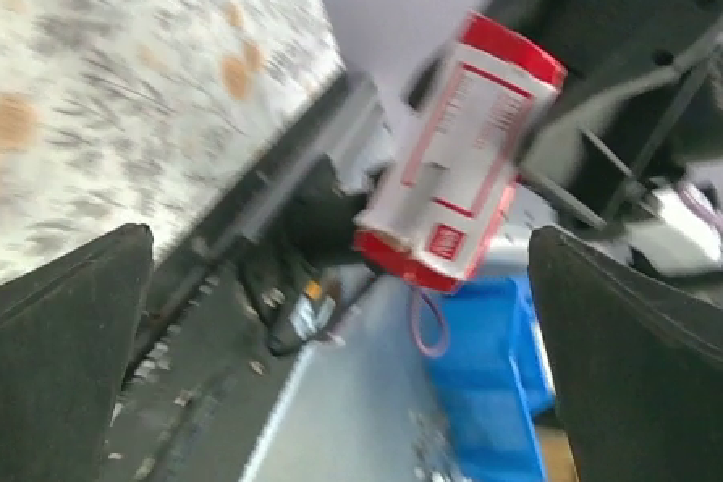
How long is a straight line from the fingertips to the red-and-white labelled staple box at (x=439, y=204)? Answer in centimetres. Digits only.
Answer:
5.2
